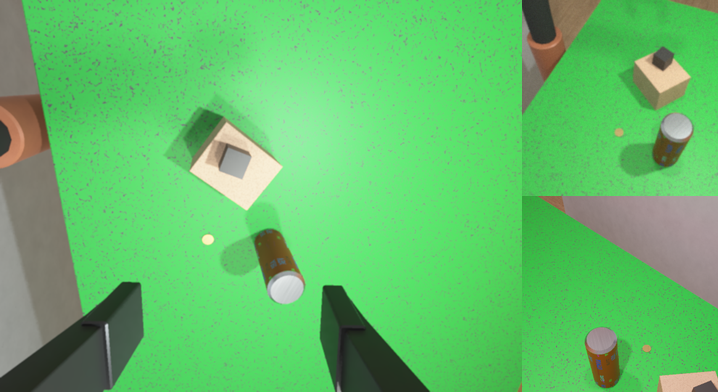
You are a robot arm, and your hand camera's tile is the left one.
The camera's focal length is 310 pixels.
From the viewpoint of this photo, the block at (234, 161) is 37 cm away.
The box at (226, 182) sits 41 cm from the camera.
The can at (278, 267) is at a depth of 41 cm.
